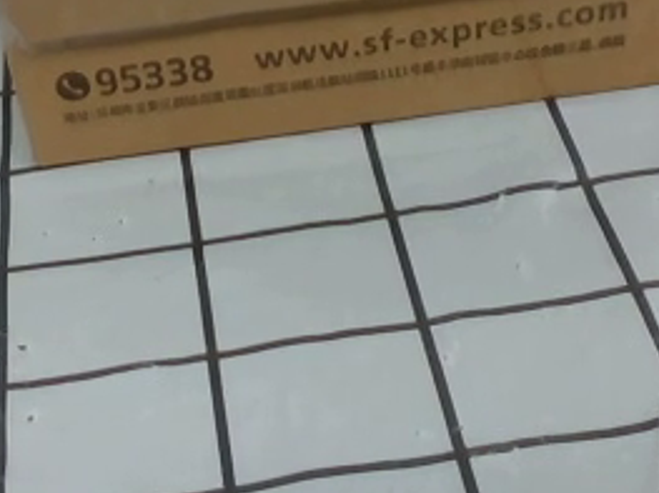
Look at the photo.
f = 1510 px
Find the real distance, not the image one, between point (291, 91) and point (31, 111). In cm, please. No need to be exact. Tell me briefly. Taking depth into account, point (291, 91) and point (31, 111) are 7 cm apart.
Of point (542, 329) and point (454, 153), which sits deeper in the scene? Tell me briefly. Seen from the camera, of point (542, 329) and point (454, 153) the further one is point (454, 153).
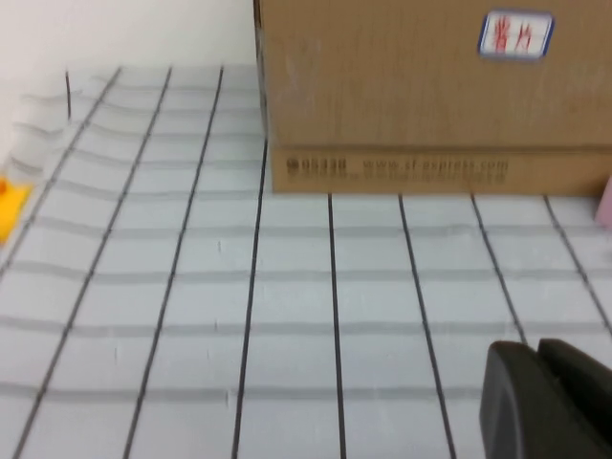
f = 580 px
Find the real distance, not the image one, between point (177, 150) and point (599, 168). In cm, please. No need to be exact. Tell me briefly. Taking depth into account, point (177, 150) and point (599, 168) are 30 cm apart.
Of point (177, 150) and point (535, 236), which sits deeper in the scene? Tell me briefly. Seen from the camera, of point (177, 150) and point (535, 236) the further one is point (177, 150).
